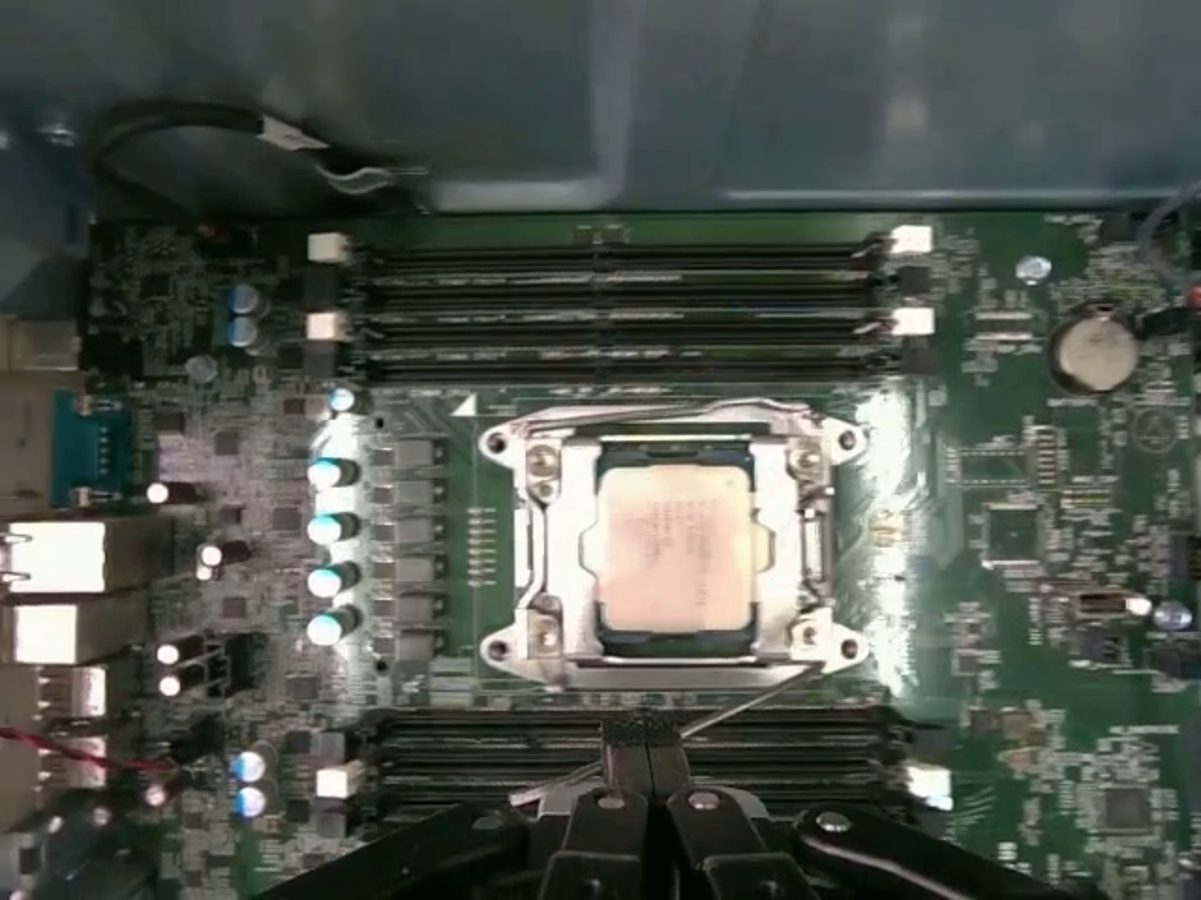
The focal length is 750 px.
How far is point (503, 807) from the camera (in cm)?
10.9
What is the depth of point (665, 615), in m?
0.193
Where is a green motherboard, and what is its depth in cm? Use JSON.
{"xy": [1051, 565], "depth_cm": 20.0}
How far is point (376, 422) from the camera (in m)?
0.202
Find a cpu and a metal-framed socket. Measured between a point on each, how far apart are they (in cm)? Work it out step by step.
Cpu: pixel (676, 548), depth ≈ 19.3 cm
Metal-framed socket: pixel (533, 565), depth ≈ 19.7 cm
Difference in the image plane ≈ 3.7 cm
Depth difference = 19.7 − 19.3 = 0.4 cm
Total distance = √(difference in the image plane² + depth difference²) = √(3.7² + 0.4²) = 3.7 cm
